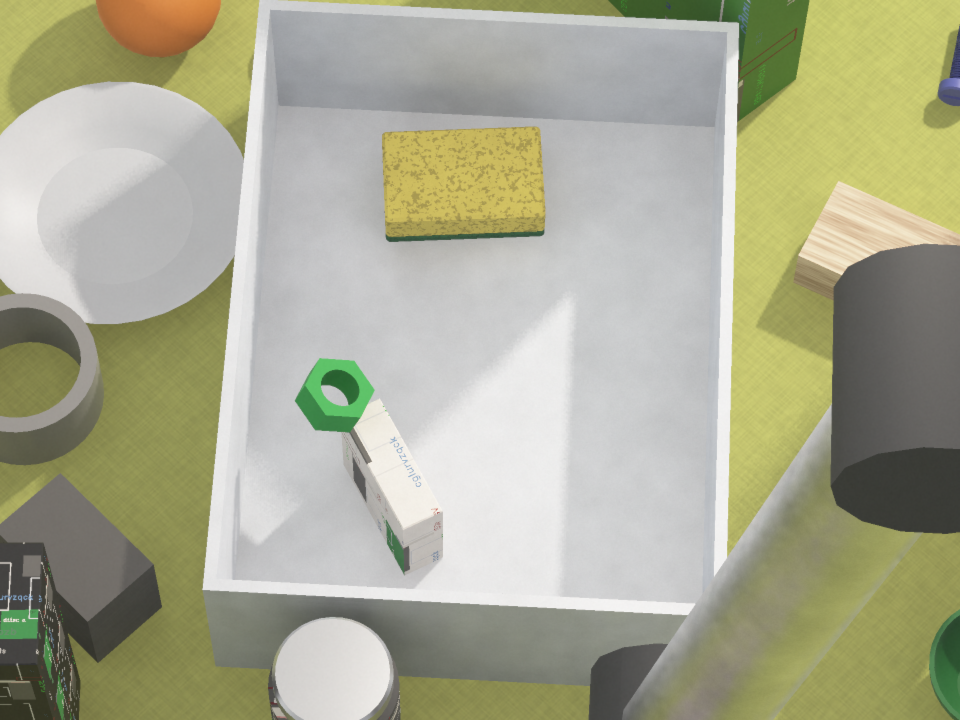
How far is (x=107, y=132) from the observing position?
88.00 inches

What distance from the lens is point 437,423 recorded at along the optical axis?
2.149m

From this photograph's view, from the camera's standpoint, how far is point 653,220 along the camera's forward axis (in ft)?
7.267

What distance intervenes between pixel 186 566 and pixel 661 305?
0.346 metres

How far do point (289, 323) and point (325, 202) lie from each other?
0.090 meters

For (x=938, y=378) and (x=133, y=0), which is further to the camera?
(x=133, y=0)

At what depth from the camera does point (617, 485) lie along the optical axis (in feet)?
6.992

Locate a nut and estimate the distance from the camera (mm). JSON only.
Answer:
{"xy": [341, 380], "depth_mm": 2072}

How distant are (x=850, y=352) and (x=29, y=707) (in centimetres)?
65.6

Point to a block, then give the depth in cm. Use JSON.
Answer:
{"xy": [87, 566], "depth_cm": 203.6}

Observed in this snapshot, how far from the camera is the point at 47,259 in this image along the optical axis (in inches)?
86.48

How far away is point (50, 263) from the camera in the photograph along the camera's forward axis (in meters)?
2.195

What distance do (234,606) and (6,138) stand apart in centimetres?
39.8

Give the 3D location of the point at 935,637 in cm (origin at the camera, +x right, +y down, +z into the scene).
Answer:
(27.2, 16.6, 205.3)

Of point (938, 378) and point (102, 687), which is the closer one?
point (938, 378)

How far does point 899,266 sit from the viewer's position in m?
1.431

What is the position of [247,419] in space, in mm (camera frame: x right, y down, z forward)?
(-144, 37, 2133)

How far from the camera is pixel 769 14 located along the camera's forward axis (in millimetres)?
2151

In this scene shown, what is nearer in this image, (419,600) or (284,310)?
(419,600)
